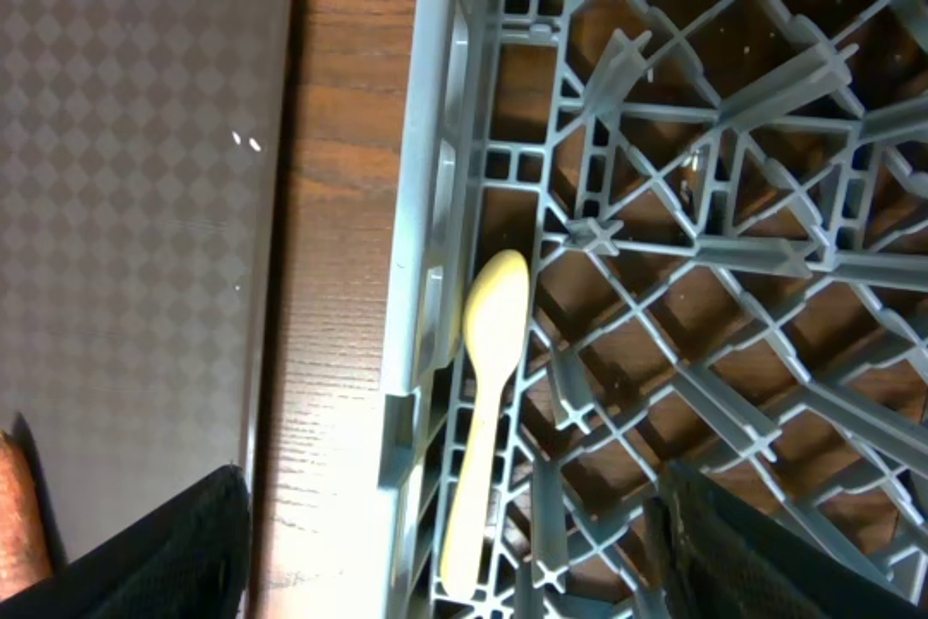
Q: Pushing the carrot from its right side in the image, would it travel toward the middle or the edge of the photo?
A: The edge
Q: Suppose the image is cut in two down the middle and only the right piece is saved. Is the carrot in the saved piece?
A: No
